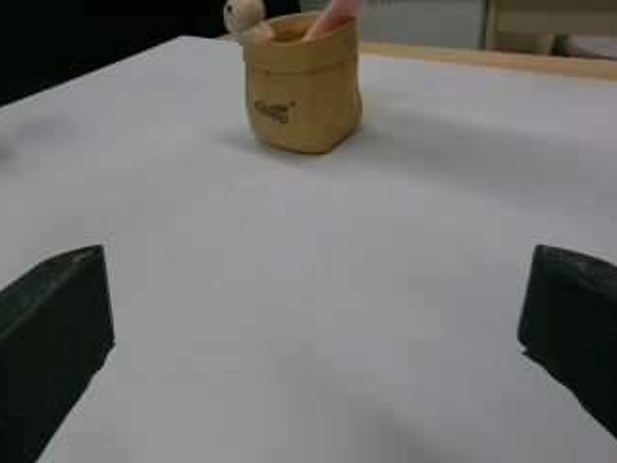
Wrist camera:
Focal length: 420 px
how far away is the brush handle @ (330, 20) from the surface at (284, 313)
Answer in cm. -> 19.2
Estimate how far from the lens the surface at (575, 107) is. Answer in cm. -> 29.4
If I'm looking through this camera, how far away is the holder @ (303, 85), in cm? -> 26.1
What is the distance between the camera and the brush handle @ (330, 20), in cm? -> 26.8
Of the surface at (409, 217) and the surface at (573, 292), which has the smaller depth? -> surface at (573, 292)
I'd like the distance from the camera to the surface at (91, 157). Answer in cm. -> 34.9
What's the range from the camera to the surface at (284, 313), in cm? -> 18.5
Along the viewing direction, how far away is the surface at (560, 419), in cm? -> 13.7
